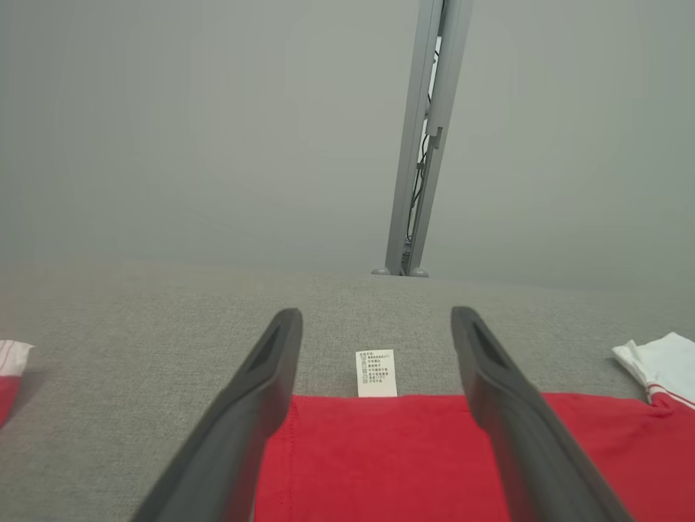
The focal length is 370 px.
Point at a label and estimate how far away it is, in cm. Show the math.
Position in the image: (376, 372)
Endpoints: (374, 350), (377, 397)
Apparent size = √((377 − 374)² + (397 − 350)²) = 47 px
Physical size ≈ 2.9 cm
Distance = focal length × physical size / apparent size = 370 × 2.9 / 47 = 22.8 cm
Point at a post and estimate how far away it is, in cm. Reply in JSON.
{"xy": [421, 153], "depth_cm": 63.6}
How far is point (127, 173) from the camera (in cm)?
61.4
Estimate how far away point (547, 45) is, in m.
0.560
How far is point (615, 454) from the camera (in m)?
0.219
